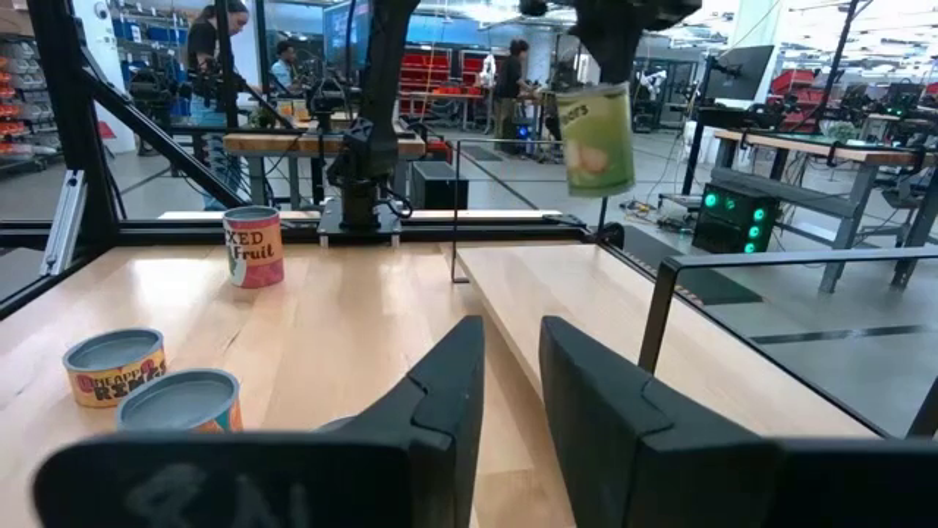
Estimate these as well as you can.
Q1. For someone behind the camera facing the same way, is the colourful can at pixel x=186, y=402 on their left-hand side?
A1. yes

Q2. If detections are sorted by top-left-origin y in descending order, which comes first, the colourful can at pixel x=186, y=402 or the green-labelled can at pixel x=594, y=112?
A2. the colourful can

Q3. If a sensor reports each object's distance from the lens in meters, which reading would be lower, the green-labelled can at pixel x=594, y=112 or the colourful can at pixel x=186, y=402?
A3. the colourful can

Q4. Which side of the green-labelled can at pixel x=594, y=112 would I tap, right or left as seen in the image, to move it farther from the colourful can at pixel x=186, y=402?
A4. left

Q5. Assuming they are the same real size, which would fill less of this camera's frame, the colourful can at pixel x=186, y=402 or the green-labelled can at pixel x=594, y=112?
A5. the green-labelled can

